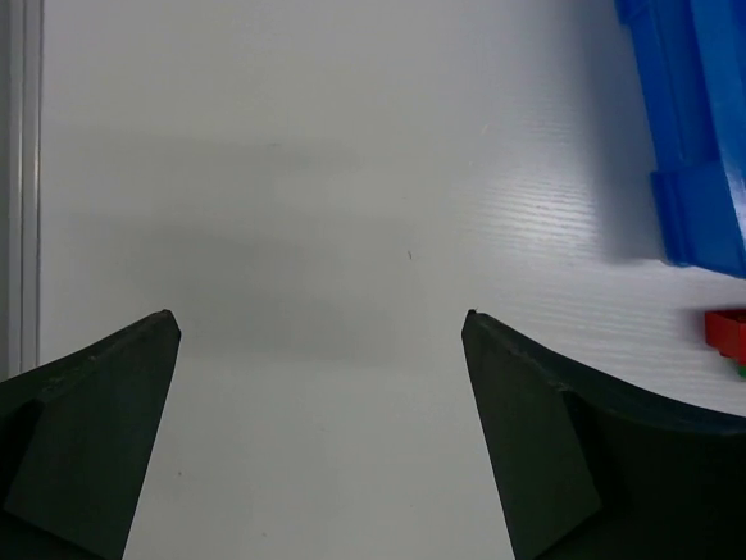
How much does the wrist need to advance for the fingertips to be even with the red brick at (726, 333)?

5.5 centimetres.

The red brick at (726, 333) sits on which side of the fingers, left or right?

Right.

